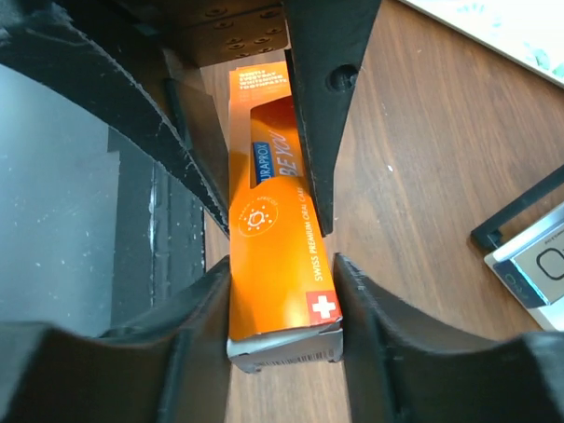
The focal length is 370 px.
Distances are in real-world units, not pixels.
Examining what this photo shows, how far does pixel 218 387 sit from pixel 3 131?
60.3 centimetres

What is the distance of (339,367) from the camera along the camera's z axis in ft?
1.19

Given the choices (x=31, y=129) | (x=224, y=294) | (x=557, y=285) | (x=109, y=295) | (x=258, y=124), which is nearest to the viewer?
(x=224, y=294)

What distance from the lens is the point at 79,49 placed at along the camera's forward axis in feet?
0.25

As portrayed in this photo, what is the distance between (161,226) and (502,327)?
1.265ft

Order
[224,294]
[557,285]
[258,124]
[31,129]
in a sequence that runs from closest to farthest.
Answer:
[224,294] < [258,124] < [557,285] < [31,129]

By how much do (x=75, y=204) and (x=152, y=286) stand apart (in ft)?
0.52

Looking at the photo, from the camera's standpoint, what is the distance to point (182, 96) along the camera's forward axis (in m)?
0.11

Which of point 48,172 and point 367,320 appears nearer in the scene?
point 367,320

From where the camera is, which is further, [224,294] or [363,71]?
[363,71]

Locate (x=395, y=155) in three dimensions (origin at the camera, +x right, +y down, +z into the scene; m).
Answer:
(0.134, -0.067, 0.431)

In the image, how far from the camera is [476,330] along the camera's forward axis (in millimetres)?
354

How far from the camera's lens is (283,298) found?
0.359ft

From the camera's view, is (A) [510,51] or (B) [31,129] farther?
(B) [31,129]

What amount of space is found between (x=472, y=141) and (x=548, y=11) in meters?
0.21

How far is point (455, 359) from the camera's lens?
42 millimetres

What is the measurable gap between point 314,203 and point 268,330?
5.5cm

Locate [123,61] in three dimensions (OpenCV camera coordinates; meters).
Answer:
(-0.037, -0.035, 0.086)

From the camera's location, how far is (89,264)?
440 millimetres

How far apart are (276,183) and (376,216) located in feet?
0.96

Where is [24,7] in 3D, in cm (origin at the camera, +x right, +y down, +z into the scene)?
(-4.5, -3.6, 6.5)

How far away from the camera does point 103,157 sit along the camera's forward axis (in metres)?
0.49

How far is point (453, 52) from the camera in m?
0.47
